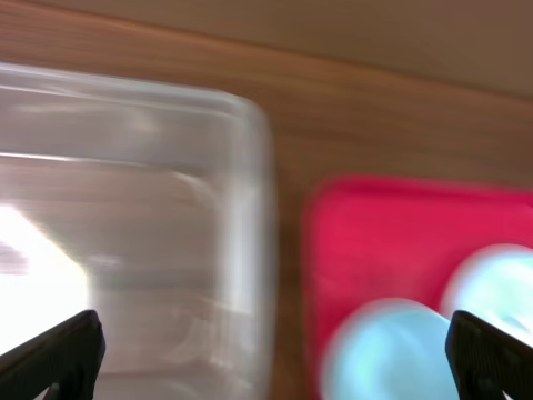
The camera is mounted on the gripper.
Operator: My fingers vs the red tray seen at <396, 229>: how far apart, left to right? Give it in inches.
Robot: 4.3 in right.
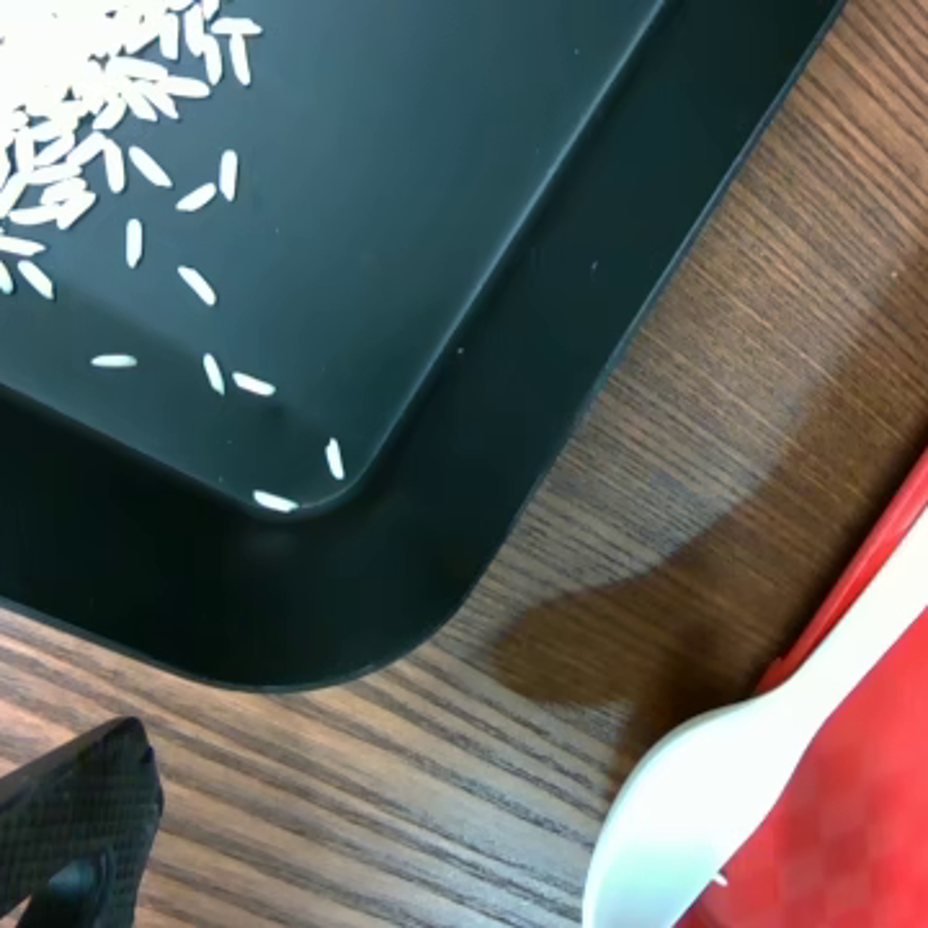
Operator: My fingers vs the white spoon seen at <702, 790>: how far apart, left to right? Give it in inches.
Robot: 1.0 in right.
